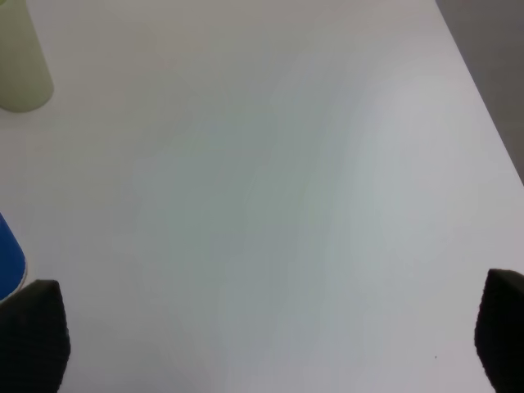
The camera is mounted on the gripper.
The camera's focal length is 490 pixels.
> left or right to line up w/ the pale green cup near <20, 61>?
Left.
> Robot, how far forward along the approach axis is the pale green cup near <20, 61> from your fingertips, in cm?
31.5 centimetres.
